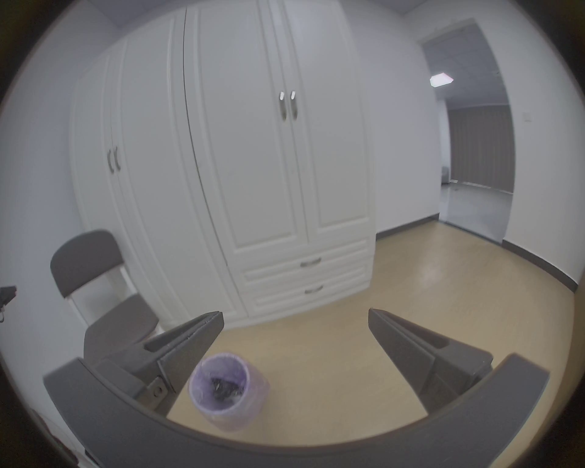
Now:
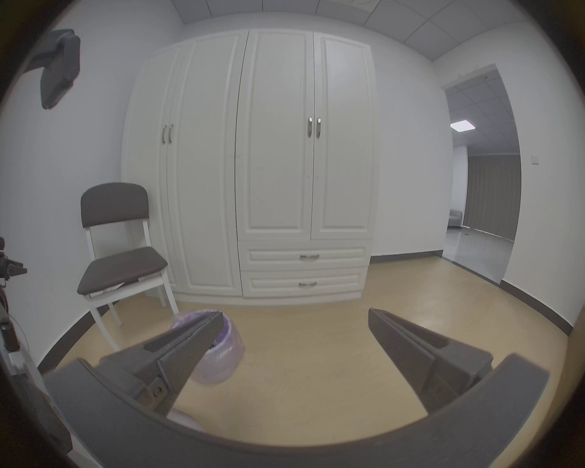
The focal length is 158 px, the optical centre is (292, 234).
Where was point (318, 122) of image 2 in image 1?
[292, 98]
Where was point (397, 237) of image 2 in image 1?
[393, 210]
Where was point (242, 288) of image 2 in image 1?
[246, 310]
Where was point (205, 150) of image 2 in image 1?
[159, 168]
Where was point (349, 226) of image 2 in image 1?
[348, 219]
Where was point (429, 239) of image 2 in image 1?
[425, 205]
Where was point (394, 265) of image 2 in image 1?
[394, 239]
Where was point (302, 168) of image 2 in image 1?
[283, 163]
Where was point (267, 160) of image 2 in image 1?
[237, 162]
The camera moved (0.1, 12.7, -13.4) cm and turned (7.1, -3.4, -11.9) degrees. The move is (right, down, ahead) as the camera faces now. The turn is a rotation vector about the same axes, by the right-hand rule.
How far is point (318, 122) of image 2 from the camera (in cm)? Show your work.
Same point in image 1: (292, 98)
Lens distortion: too large to triangulate
Depth ≈ 70.9 cm
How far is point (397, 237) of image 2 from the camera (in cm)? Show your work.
Same point in image 1: (393, 210)
Lens distortion: too large to triangulate
Depth ≈ 154.3 cm
